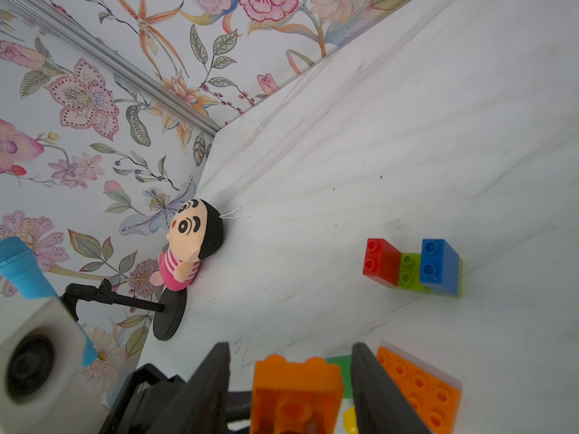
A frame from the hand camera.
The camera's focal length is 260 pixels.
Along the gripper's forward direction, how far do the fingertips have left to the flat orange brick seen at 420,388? Approximately 5.9 centimetres
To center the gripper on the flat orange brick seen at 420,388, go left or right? Right
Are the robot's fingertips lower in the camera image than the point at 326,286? Yes
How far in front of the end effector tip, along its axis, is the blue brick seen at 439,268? Approximately 8.7 centimetres
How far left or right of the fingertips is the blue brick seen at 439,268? 10.5 centimetres to the right
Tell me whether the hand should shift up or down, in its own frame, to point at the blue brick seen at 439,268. Down
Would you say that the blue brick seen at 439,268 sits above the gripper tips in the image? Yes
